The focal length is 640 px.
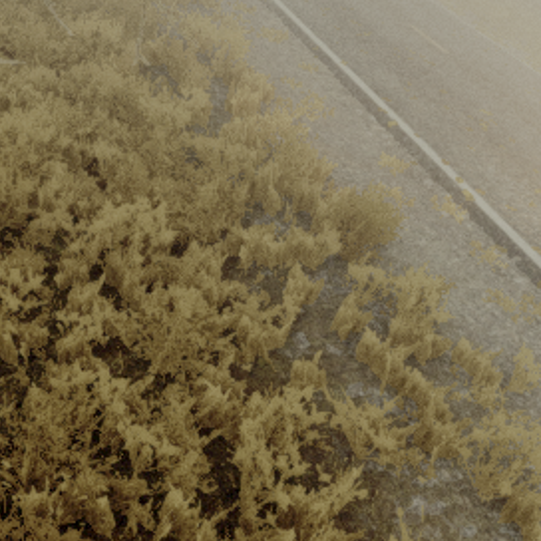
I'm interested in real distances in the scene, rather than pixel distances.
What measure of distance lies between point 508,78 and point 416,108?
4771 mm

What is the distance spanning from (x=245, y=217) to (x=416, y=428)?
282 cm

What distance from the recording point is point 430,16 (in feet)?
54.3

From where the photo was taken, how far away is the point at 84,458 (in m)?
3.41

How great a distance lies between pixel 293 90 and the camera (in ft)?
32.0

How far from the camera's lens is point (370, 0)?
50.8 feet

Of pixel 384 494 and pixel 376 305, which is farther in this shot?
pixel 376 305

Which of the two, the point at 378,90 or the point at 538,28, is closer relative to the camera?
the point at 378,90

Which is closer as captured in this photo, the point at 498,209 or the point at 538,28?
the point at 498,209

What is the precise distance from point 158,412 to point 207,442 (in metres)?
0.41

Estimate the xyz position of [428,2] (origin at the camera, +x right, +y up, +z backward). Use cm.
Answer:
(457, 776, -1838)

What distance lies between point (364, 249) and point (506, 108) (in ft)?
23.6

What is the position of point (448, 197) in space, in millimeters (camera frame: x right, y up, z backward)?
(2295, 944, -8229)

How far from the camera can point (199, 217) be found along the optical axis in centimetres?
589

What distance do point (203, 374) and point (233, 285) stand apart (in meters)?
1.26

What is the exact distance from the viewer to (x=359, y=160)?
8.52 meters

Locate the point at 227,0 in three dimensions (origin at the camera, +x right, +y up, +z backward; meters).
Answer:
(-0.84, 5.28, -12.37)

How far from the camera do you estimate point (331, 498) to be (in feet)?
12.5

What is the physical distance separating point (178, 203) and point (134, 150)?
5.57ft

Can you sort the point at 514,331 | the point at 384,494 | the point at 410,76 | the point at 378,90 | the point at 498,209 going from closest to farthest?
1. the point at 384,494
2. the point at 514,331
3. the point at 498,209
4. the point at 378,90
5. the point at 410,76

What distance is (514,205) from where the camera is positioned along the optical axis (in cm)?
857

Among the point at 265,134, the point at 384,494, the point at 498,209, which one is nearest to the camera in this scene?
the point at 384,494

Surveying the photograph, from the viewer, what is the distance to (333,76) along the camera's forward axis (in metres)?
10.8
